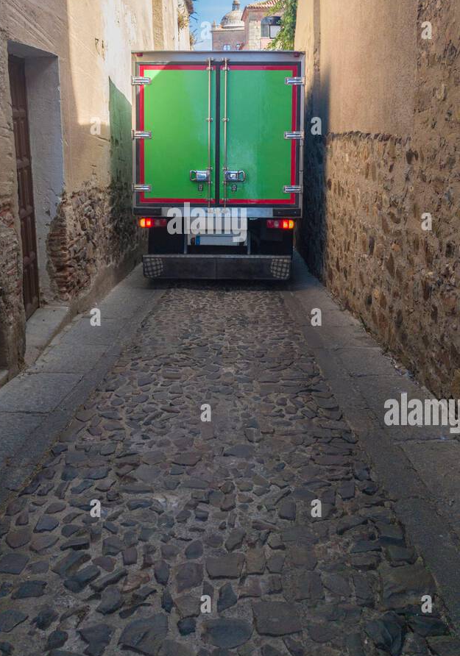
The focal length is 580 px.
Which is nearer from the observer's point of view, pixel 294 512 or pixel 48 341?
pixel 294 512

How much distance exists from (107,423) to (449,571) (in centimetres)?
203

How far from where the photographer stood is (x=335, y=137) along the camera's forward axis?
6730mm

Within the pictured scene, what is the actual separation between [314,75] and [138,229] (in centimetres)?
360

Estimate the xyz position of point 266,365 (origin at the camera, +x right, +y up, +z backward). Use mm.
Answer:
(281, -281, -4597)

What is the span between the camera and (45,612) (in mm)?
2137

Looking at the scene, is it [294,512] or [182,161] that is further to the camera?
[182,161]

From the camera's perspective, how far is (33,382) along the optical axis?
418 cm

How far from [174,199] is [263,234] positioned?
1188 mm

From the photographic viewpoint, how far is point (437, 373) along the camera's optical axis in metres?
3.75

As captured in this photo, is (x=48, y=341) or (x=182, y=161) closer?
(x=48, y=341)

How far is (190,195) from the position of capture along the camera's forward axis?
276 inches

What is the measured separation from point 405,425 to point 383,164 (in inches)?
91.1

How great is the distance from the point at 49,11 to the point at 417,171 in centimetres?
338

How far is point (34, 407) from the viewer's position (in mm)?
3780

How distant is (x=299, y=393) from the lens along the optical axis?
4.08 m

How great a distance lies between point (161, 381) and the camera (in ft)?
14.0

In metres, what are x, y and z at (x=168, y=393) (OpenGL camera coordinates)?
(-0.42, -0.43, -4.06)

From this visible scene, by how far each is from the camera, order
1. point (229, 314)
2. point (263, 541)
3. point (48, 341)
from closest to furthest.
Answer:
point (263, 541)
point (48, 341)
point (229, 314)

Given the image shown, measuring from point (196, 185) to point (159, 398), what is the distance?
12.2ft

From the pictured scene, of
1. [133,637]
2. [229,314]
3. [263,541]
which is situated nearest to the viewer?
[133,637]

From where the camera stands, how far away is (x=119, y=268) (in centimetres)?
778

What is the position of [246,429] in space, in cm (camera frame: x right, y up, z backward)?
(10, -59, -354)
